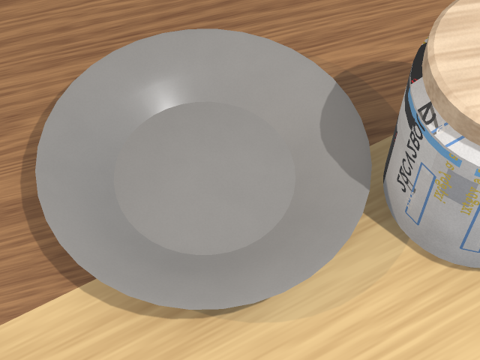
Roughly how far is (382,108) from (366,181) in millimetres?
59

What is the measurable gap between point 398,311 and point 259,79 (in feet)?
0.424

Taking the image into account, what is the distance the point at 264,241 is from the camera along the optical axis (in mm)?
406

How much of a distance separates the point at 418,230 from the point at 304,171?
0.060 meters

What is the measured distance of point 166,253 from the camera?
0.401 m

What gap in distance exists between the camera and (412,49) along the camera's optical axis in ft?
1.550

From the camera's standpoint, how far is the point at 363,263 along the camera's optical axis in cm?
40.7

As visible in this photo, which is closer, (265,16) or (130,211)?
(130,211)

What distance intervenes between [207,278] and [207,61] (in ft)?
0.378

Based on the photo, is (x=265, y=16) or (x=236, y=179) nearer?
(x=236, y=179)

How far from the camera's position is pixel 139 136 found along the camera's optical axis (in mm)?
436

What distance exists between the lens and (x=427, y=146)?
0.356 metres

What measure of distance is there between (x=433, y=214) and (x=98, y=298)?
0.144m

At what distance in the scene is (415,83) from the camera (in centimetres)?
35.8

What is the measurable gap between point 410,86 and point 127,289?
0.454 ft

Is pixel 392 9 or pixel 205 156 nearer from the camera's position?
pixel 205 156

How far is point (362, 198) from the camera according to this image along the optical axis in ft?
1.319

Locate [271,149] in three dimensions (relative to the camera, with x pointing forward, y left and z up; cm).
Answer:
(43.3, -1.4, 1.4)

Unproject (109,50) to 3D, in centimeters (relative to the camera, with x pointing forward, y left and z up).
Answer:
(46.9, 6.6, 6.5)

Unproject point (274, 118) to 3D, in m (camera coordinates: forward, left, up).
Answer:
(0.440, -0.016, 0.029)

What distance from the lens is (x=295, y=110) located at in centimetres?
43.8
